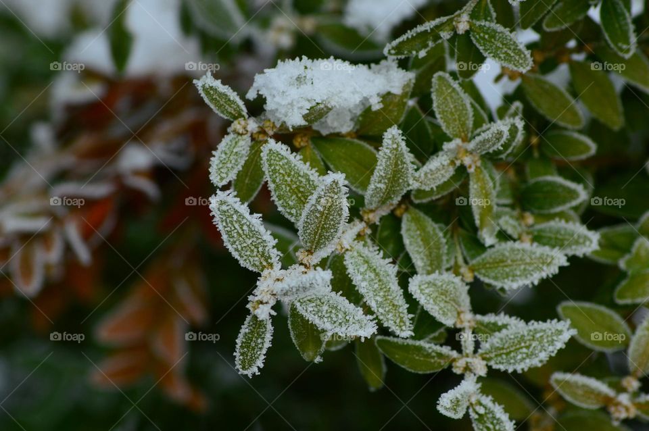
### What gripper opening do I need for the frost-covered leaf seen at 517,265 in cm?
0.9 cm

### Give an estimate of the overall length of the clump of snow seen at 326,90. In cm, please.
3.5 cm

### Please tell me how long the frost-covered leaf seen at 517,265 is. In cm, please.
2.0 cm

